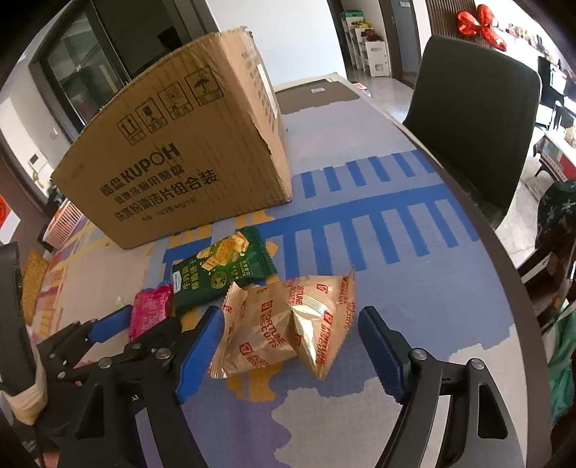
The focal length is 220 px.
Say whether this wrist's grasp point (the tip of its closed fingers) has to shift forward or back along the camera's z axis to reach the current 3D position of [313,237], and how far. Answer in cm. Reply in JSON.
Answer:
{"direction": "forward", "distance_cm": 3.4}

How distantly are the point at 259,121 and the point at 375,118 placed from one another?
196 mm

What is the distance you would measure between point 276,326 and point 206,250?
105mm

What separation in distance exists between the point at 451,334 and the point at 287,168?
0.618ft

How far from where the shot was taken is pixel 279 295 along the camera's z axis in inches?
4.19

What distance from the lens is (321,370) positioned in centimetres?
8.3

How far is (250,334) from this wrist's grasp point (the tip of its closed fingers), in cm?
3.9

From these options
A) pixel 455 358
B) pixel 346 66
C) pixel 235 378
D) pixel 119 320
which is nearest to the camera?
pixel 455 358

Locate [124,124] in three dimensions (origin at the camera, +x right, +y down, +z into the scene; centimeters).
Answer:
(-11.4, -8.5, 10.2)

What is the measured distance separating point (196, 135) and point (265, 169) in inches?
2.22

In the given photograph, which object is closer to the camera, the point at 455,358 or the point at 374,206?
the point at 455,358

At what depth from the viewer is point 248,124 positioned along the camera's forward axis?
0.402 feet

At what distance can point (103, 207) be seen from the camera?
0.163 metres

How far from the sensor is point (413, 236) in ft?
0.458

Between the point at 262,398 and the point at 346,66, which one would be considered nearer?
the point at 262,398

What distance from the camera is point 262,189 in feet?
0.563

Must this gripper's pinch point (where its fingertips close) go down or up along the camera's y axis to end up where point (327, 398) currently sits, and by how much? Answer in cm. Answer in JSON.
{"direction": "down", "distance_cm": 4.6}

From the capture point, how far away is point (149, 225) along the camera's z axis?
0.195 metres

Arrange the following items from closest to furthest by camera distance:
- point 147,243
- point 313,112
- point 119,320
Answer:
1. point 119,320
2. point 147,243
3. point 313,112

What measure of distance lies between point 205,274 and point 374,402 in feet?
0.468

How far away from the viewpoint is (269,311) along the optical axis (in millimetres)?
100

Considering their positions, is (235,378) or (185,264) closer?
(235,378)

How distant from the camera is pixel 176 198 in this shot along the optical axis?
0.169 metres

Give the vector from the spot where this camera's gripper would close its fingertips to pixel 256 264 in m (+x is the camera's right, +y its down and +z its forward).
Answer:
(-0.026, -0.025, 0.029)

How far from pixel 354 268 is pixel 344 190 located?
0.074 metres

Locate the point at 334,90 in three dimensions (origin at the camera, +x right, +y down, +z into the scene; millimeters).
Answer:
(83, -304, 343)

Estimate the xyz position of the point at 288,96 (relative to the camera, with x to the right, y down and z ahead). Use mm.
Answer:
(-7, -310, 379)
